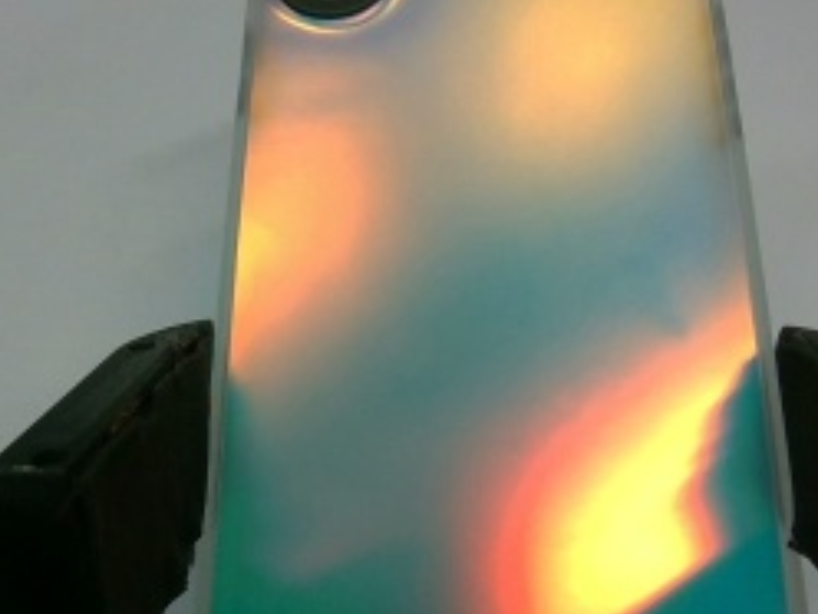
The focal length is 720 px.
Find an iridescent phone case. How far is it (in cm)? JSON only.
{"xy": [493, 361], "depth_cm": 8.3}
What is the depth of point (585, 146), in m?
0.092
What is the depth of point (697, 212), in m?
0.090
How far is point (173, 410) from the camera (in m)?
0.078
